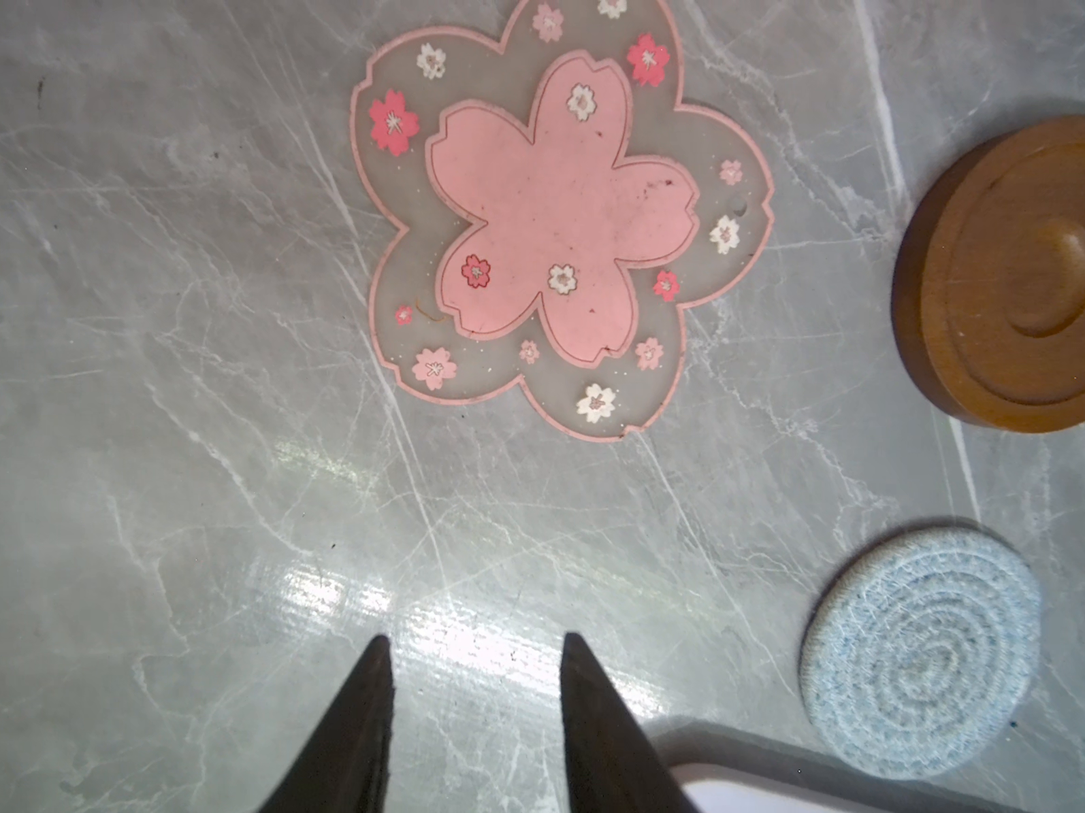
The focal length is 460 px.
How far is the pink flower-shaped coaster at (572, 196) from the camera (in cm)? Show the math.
True span ≈ 13.8 cm
Opposite edges: (396, 237), (768, 199)
Span in pixels = √((768 − 396)² + (237 − 199)²) = 374 px
Depth = focal length × true span / span in pixels = 460 × 13.8 / 374 = 17.0 cm
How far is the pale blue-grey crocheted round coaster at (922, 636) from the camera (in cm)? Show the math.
True span ≈ 10.9 cm
Opposite edges: (856, 766), (986, 534)
Span in pixels = √((986 − 856)² + (766 − 534)²) = 266 px
Depth = focal length × true span / span in pixels = 460 × 10.9 / 266 = 18.8 cm
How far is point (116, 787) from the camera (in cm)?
18.7
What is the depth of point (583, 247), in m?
0.168
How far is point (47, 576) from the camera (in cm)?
17.4
